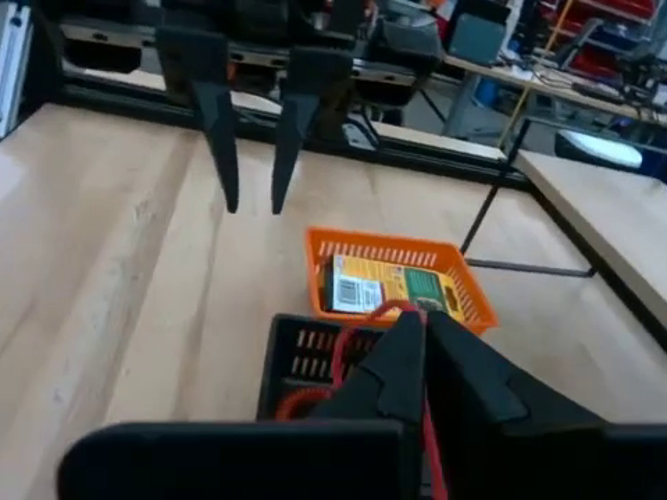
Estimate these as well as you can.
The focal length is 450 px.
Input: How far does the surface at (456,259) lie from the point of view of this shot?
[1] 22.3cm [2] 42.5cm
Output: [2] 42.5cm
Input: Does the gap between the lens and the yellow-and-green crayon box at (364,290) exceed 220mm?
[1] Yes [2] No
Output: [1] Yes
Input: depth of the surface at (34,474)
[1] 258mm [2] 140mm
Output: [1] 258mm
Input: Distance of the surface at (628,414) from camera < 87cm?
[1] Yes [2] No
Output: [1] Yes
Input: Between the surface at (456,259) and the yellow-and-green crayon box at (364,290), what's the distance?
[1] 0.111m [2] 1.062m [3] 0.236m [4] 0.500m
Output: [1] 0.111m
